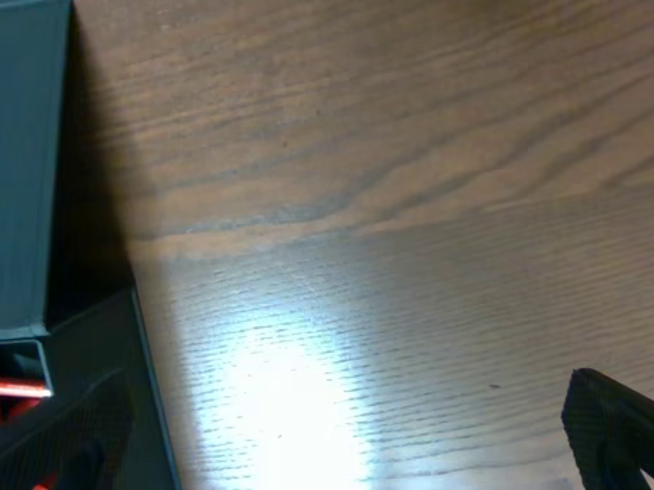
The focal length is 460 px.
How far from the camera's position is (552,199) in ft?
0.83

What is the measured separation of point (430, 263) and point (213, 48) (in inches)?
6.82

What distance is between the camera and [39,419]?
7.1 cm

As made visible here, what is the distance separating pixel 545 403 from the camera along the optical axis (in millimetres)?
278

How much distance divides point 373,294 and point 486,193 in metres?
0.09

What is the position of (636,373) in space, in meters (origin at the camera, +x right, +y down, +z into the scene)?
(0.190, 0.078, 0.269)

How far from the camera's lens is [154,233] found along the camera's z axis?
276mm

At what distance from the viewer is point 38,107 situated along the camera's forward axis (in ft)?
0.77

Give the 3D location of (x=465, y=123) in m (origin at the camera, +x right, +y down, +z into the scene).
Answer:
(0.078, -0.068, 0.249)

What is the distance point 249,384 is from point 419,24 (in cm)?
23.5

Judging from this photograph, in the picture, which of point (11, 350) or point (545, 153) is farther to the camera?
point (11, 350)

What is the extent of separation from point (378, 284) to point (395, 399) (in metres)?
0.08

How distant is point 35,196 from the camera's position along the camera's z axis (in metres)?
0.22

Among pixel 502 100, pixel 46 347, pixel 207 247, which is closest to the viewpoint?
pixel 46 347

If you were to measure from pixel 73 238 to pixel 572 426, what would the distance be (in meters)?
0.28

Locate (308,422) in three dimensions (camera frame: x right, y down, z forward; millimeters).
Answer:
(-11, 113, 292)

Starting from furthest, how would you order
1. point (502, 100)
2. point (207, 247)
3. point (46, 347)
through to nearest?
point (207, 247) → point (502, 100) → point (46, 347)

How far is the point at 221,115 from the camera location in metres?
0.26

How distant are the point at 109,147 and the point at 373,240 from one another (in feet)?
0.53

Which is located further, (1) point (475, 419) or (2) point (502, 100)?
(1) point (475, 419)

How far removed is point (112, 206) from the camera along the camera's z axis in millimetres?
275

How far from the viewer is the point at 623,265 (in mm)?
257
